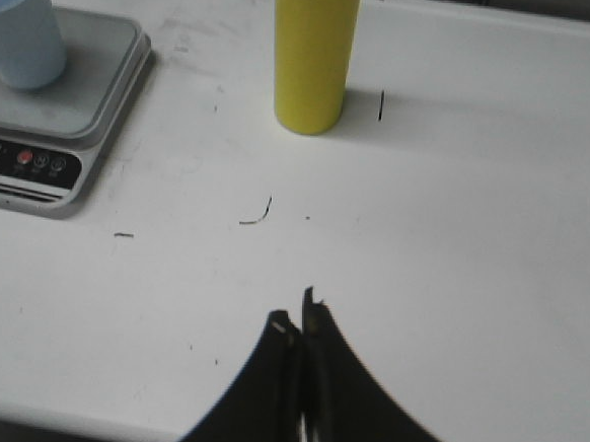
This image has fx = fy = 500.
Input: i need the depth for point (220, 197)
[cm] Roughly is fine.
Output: Somewhere near 42 centimeters.
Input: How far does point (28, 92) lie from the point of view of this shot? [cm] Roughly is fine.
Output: Point (28, 92) sits about 42 centimeters away.
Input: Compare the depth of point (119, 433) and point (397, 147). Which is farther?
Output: Point (397, 147) sits farther back.
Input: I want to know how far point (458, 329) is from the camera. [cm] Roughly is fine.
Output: Depth: 37 centimeters.
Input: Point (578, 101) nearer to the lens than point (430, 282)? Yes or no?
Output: No.
